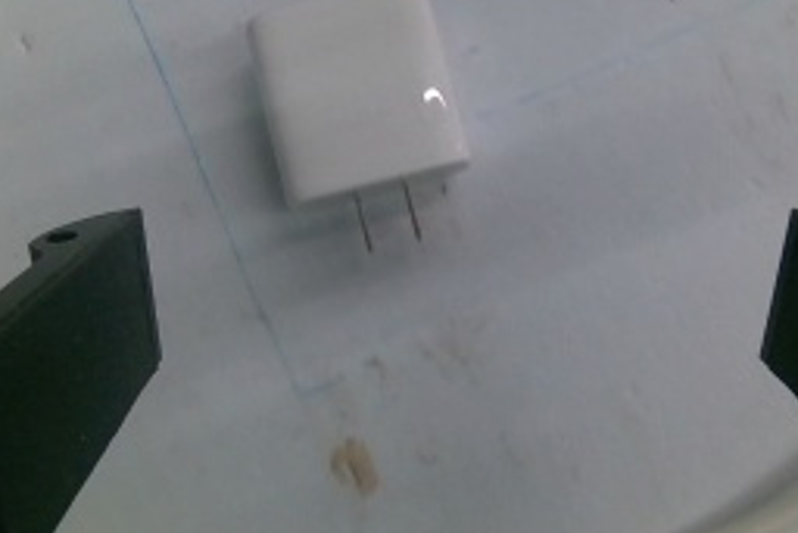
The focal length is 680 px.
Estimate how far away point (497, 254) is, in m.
0.189
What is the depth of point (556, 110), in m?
0.192
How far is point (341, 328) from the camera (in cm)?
18.8
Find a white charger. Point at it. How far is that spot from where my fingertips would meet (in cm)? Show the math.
Where the fingertips would meet: pixel (457, 275), depth ≈ 11.4 cm
White charger: pixel (356, 91), depth ≈ 16.4 cm
Forward = object depth − fingertip depth = 16.4 − 11.4 = 5.0 cm
Right of the fingertips ≈ -2.0 cm
Down from the fingertips ≈ -4.1 cm
Straight-line distance = √(forward² + right² + down²) = √(5.0² + (-2.0)² + (-4.1)²) = 6.8 cm
